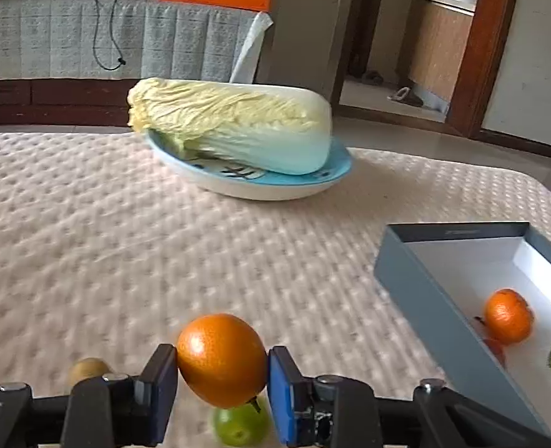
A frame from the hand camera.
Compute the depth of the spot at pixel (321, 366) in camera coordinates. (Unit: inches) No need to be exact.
10 inches.

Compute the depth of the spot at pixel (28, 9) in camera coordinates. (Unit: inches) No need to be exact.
54 inches.

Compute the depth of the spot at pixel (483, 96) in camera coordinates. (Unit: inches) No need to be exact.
99 inches.

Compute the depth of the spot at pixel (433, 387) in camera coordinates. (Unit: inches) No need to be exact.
4 inches.

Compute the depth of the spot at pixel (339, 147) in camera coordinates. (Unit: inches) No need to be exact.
19 inches.

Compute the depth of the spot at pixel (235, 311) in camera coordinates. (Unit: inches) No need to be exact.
11 inches.

